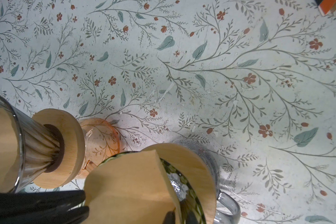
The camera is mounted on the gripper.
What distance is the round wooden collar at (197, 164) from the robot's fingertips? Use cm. 5.9 cm
